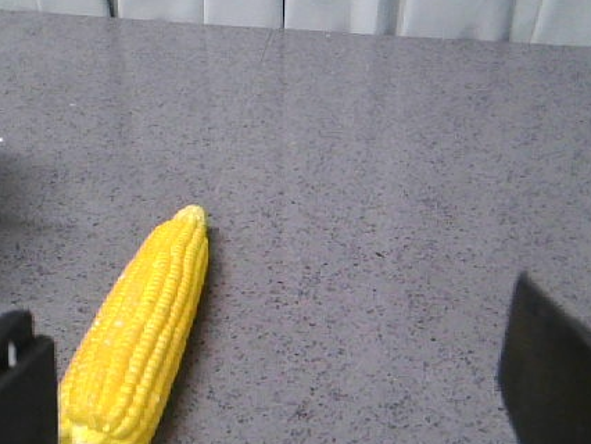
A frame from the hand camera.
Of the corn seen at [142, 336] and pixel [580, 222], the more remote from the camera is pixel [580, 222].
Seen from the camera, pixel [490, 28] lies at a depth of 72.0 cm.
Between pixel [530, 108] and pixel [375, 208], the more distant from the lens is pixel [530, 108].
